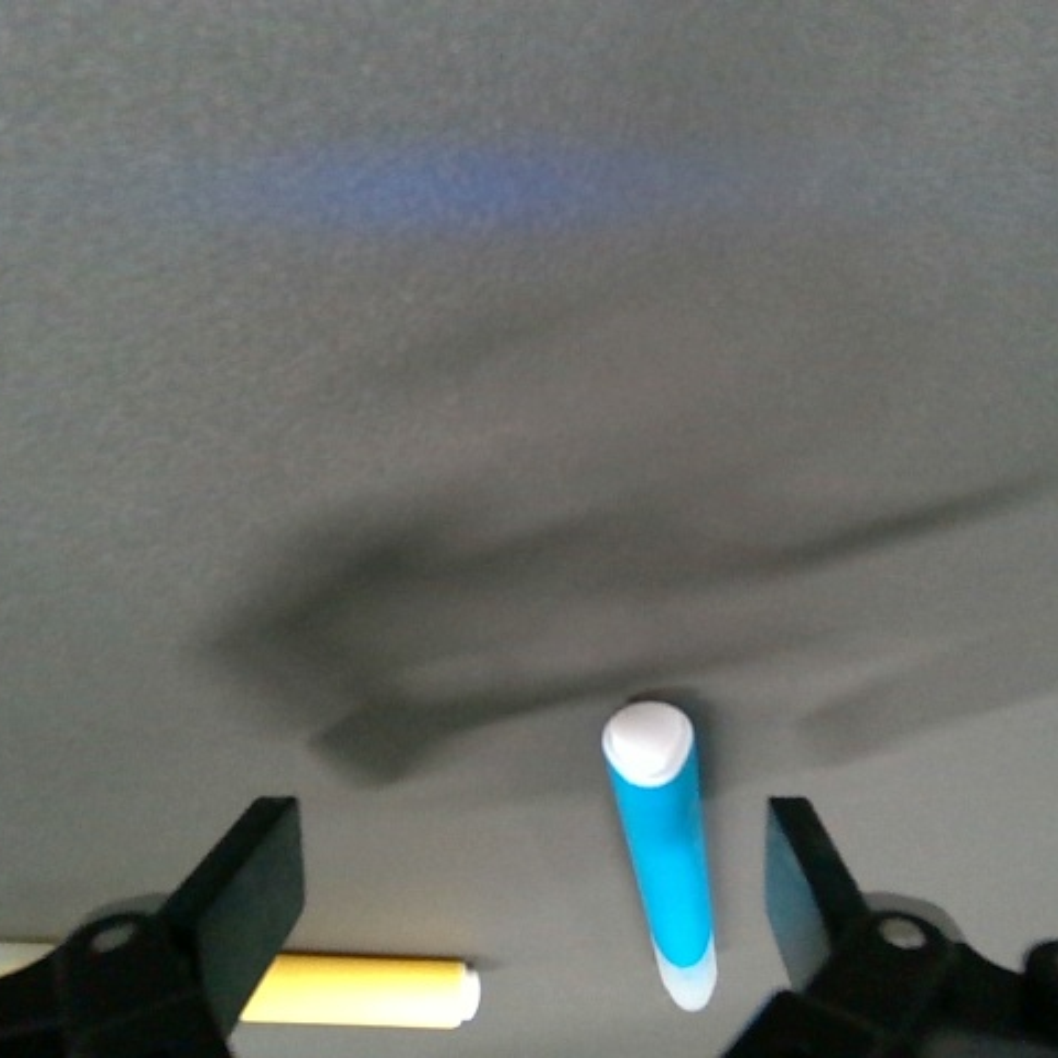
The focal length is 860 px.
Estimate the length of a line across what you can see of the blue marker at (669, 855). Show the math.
Real size ≈ 1.4 cm
Edge pixels: (633, 863), (704, 848)
Size in pixels = √((704 − 633)² + (863 − 848)²) = 73 px
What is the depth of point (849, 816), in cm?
18.0
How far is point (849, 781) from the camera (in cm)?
16.9
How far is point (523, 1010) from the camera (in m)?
0.266
